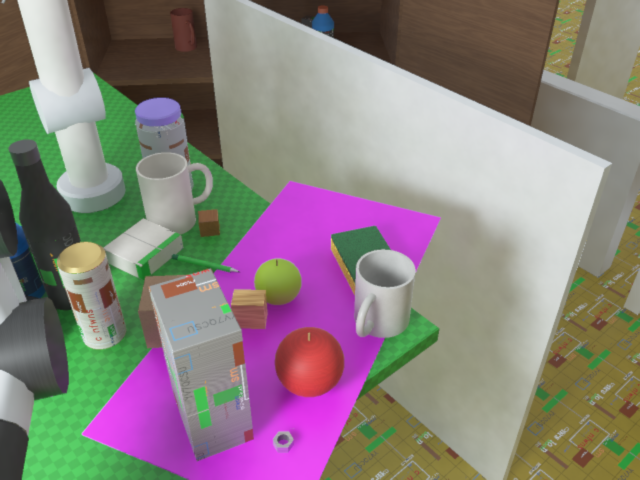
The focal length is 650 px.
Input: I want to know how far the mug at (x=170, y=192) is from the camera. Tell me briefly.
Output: Around 923 mm.
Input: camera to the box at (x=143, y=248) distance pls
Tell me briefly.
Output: Roughly 907 mm from the viewpoint.
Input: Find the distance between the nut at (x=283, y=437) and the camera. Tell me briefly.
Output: It's 695 mm away.
